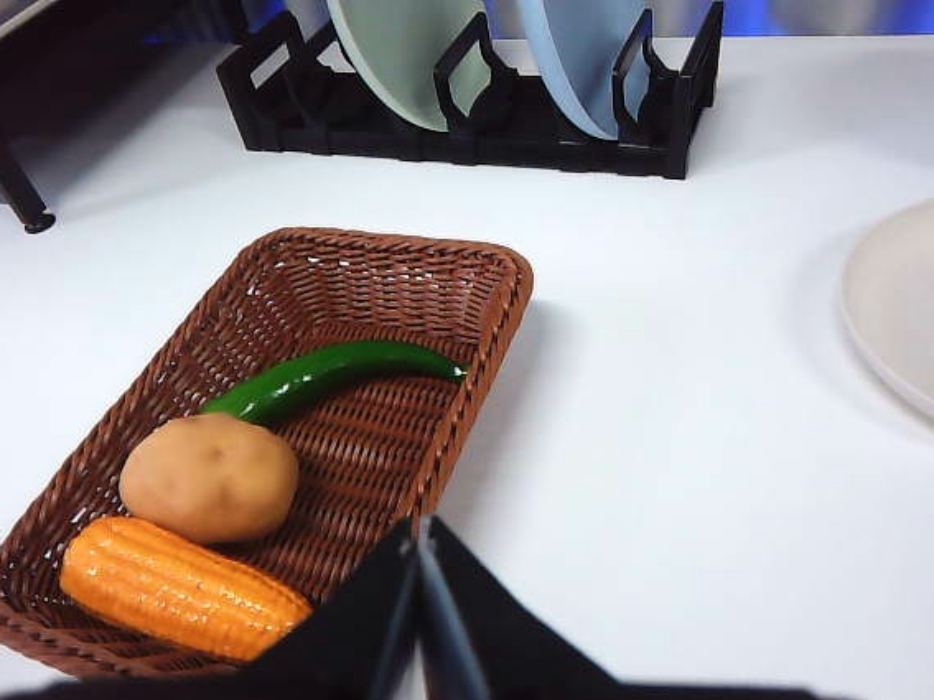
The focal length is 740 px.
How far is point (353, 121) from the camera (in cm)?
67.0
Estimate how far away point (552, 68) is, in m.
0.499
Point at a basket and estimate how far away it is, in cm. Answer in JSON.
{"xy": [373, 312], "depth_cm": 48.2}
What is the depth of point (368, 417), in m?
0.433
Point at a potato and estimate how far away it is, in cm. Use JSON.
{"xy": [208, 478], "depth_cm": 34.3}
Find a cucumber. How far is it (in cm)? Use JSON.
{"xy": [323, 374], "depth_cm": 42.4}
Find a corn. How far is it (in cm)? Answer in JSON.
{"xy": [178, 587], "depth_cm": 32.2}
